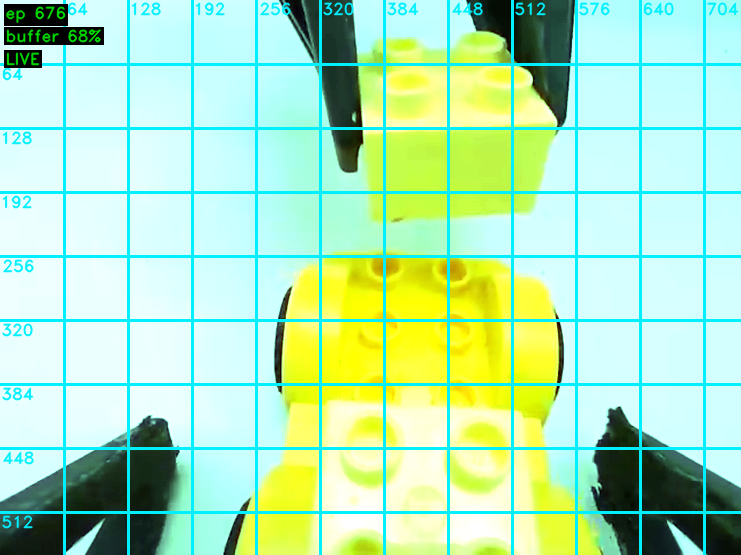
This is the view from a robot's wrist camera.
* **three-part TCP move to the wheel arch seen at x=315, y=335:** Left 1cm, up 2cm, forward 1cm.
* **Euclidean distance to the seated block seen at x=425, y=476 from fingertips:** 3cm.
